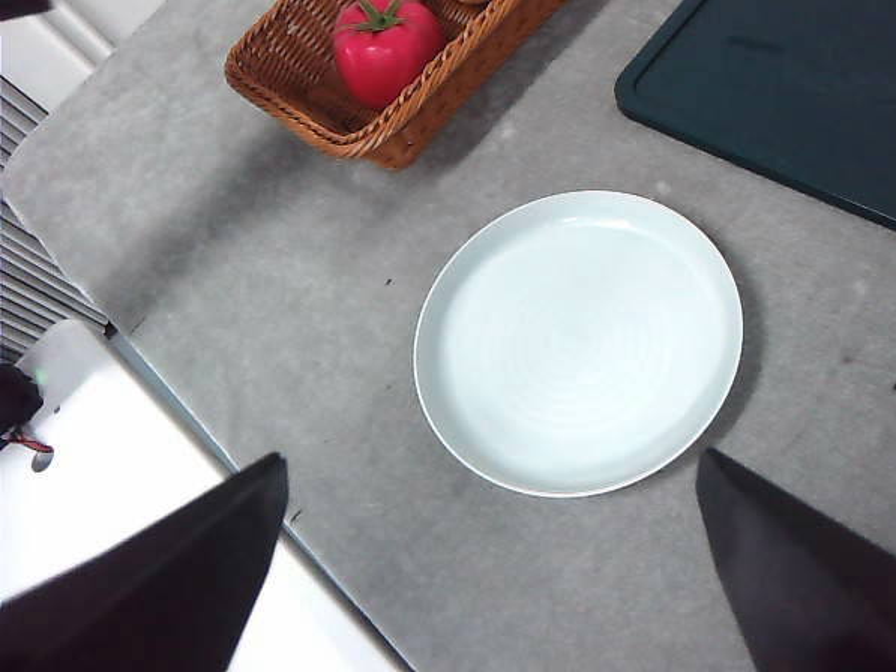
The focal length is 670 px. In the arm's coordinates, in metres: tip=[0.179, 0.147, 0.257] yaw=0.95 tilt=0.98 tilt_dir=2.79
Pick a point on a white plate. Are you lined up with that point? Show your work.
White plate: at (578, 342)
Where the gripper would land if it went straight down: (675, 630)
Gap right in the image: about -0.033 m
Gap up in the image: about 0.149 m
Image right, in the arm's axes = (cos(yaw), sin(yaw)) = (cos(0.95), sin(0.95)) = (0.582, 0.813)
Image up, in the arm's axes = (-sin(yaw), cos(yaw)) = (-0.813, 0.582)
Move = gap right * image right + gap up * image up = -0.033 * (0.582, 0.813) + 0.149 * (-0.813, 0.582) = (-0.140, 0.060) m
Goal = tip + move = (0.179, 0.147) + (-0.140, 0.060) = (0.039, 0.207) m
Length of the move = sqrt((-0.140)^2 + 0.060^2) = 0.152 m
Lined up (within 0.02 m)? 0.152 >= 0.02, so no
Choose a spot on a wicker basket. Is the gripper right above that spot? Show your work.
Wicker basket: at (451, 65)
Where the gripper would land if it went straight down: (675, 630)
Gap right in the image: about -0.089 m
Gap up in the image: about 0.330 m
Image right, in the arm's axes = (cos(yaw), sin(yaw)) = (cos(0.95), sin(0.95)) = (0.582, 0.813)
Image up, in the arm's axes = (-sin(yaw), cos(yaw)) = (-0.813, 0.582)
Move = gap right * image right + gap up * image up = -0.089 * (0.582, 0.813) + 0.330 * (-0.813, 0.582) = (-0.320, 0.120) m
Goal = tip + move = (0.179, 0.147) + (-0.320, 0.120) = (-0.141, 0.267) m
Length of the move = sqrt((-0.320)^2 + 0.120^2) = 0.342 m
Lined up (within 0.02 m)? 0.342 >= 0.02, so no
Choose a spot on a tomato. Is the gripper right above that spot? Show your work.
Tomato: at (384, 45)
Where the gripper would land if it went straight down: (675, 630)
Gap right in the image: about -0.135 m
Gap up in the image: about 0.359 m
Image right, in the arm's axes = (cos(yaw), sin(yaw)) = (cos(0.95), sin(0.95)) = (0.582, 0.813)
Image up, in the arm's axes = (-sin(yaw), cos(yaw)) = (-0.813, 0.582)
Move = gap right * image right + gap up * image up = -0.135 * (0.582, 0.813) + 0.359 * (-0.813, 0.582) = (-0.370, 0.099) m
Goal = tip + move = (0.179, 0.147) + (-0.370, 0.099) = (-0.191, 0.246) m
Length of the move = sqrt((-0.370)^2 + 0.099^2) = 0.383 m
Lined up (within 0.02 m)? 0.383 >= 0.02, so no
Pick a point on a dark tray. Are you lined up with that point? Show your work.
Dark tray: at (818, 81)
Where the gripper would land if it went straight down: (675, 630)
Gap right in the image: about 0.127 m
Gap up in the image: about 0.295 m
Image right, in the arm's axes = (cos(yaw), sin(yaw)) = (cos(0.95), sin(0.95)) = (0.582, 0.813)
Image up, in the arm's axes = (-sin(yaw), cos(yaw)) = (-0.813, 0.582)
Move = gap right * image right + gap up * image up = 0.127 * (0.582, 0.813) + 0.295 * (-0.813, 0.582) = (-0.166, 0.275) m
Goal = tip + move = (0.179, 0.147) + (-0.166, 0.275) = (0.013, 0.422) m
Length of the move = sqrt((-0.166)^2 + 0.275^2) = 0.321 m
Lined up (within 0.02 m)? 0.321 >= 0.02, so no
